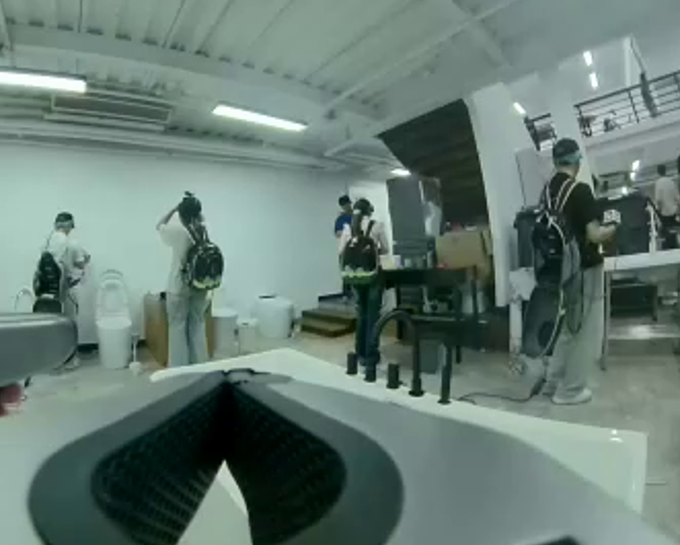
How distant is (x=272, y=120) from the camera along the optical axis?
9.782 feet

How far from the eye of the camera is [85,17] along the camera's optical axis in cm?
120.9

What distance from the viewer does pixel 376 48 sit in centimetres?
252.7

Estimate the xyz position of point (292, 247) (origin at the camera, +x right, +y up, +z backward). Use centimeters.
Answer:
(-71.5, 37.5, -481.7)

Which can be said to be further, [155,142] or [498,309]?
[498,309]

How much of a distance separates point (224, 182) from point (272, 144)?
95.4cm

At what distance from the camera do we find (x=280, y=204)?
15.239 feet

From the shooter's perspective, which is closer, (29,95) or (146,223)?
(29,95)

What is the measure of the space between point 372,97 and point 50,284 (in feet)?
13.94

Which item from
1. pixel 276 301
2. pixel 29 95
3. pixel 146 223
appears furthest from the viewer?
pixel 276 301

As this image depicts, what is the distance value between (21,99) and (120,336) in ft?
8.99

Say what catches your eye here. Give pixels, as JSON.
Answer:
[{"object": "tub", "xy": [553, 447]}]

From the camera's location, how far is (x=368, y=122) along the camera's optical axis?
12.526 ft

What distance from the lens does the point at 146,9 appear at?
4.550 ft

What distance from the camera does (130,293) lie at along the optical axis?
10.100 feet

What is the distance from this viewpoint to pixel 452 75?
3029 millimetres

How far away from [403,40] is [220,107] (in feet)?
6.03

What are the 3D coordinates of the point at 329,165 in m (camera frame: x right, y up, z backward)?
(-0.106, 1.691, -4.856)
